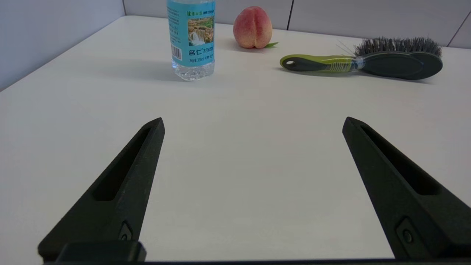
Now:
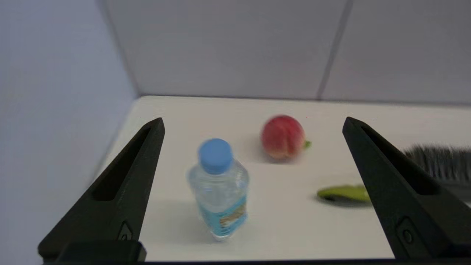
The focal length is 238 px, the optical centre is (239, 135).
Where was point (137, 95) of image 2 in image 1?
[123, 14]
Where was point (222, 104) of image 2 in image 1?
hidden
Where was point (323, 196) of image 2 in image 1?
[286, 63]
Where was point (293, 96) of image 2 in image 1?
hidden
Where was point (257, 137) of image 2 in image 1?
[231, 40]
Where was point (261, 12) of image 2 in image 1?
out of view
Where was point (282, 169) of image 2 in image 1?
[251, 55]
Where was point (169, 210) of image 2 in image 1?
[141, 65]
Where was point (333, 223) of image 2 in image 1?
[295, 81]
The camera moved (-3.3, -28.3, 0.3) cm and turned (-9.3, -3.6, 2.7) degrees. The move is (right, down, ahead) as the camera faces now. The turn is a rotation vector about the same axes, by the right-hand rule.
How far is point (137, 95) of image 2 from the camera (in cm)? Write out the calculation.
In image 1: (123, 14)
Lens distortion: small
Without the rotation = (123, 14) rotated by (9.3, 3.6, -2.7) degrees = (124, -29)
Parallax in y = -29 - 95 = -124 px
Pixels from centre = -29 - 135 = -164 px
Depth = (focal length * move down - pixels from centre * move ahead) / parallax = (238 * (-28.3) - (-164) * 0.3) / (-124) = (-6735.4 - (-49.2)) / (-124) = -6686.2 / (-124) = 53.9 cm
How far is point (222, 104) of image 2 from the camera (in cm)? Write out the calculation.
In image 1: hidden, so can't triangulate
Estimated depth: about 52.2 cm
